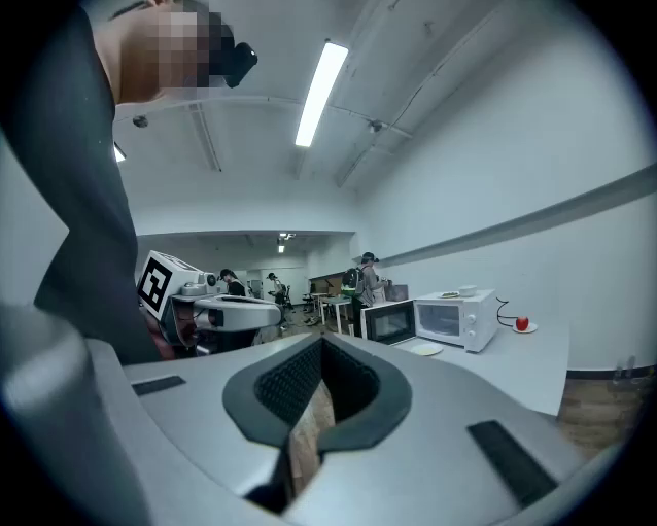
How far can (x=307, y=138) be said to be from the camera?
155.3 cm

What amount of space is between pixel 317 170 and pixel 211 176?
210.7cm

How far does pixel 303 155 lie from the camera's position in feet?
7.321

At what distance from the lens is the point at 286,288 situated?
16.415 ft

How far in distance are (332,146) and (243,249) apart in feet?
13.385

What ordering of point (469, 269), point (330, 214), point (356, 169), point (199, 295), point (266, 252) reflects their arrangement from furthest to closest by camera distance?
1. point (266, 252)
2. point (330, 214)
3. point (356, 169)
4. point (469, 269)
5. point (199, 295)

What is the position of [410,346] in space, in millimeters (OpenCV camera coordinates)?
(475, 486, 785)

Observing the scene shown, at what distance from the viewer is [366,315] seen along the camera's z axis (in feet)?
2.699

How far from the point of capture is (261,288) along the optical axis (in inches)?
191.70

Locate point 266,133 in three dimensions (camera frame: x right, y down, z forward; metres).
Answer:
(-0.930, -1.944, 1.820)

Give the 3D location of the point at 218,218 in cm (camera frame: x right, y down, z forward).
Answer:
(-197.9, -79.5, 240.0)

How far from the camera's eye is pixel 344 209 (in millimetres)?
3169

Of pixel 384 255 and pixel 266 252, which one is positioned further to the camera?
pixel 266 252

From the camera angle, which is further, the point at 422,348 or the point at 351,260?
the point at 351,260

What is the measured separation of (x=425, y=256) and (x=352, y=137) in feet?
6.878

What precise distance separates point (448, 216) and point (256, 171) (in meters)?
3.274

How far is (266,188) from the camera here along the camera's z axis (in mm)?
2691

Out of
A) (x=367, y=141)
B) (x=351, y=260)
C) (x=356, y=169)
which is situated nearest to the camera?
(x=367, y=141)

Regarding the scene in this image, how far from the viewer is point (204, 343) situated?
0.159 meters

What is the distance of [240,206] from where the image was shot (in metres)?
2.534

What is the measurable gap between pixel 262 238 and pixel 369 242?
139.86 inches

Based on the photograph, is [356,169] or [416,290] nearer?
[416,290]

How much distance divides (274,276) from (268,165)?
3256mm
